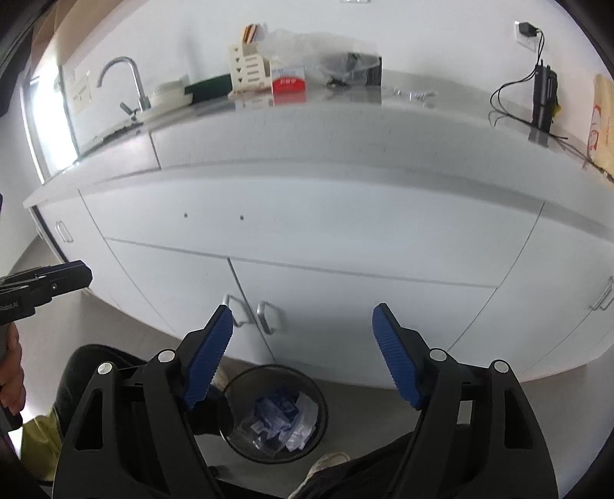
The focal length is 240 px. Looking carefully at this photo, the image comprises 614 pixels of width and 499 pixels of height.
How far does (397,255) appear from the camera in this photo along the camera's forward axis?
244 millimetres

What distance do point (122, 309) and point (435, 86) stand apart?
1.32 meters

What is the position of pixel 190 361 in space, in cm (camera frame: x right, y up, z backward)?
(-4.0, -3.8, -6.7)

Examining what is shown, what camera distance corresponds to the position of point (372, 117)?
13.0 cm

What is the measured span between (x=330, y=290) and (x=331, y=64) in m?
0.36

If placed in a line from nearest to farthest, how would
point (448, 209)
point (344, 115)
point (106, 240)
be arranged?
point (344, 115) → point (448, 209) → point (106, 240)

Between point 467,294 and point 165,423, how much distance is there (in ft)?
1.11

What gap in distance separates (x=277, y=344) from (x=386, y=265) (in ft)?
1.03

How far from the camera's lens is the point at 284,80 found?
23.1 centimetres

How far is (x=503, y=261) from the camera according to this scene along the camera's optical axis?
20.8 cm

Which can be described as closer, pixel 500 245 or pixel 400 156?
pixel 400 156

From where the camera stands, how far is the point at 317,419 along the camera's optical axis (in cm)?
48.6

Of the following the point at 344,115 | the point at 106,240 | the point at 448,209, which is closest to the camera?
the point at 344,115

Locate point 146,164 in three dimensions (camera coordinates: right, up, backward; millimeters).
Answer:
(-170, 92, -194)

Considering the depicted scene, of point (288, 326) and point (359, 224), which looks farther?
point (288, 326)

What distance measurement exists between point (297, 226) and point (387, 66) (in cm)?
55.5

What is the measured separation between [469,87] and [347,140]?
24.31 inches

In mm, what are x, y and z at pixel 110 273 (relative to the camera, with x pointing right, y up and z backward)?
(-573, -68, -505)

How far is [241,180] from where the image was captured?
21.3 cm

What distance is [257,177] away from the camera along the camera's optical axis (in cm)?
21.0

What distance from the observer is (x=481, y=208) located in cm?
17.2

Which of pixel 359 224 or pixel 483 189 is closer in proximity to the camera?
pixel 483 189

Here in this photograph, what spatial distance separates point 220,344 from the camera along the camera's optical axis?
0.305ft
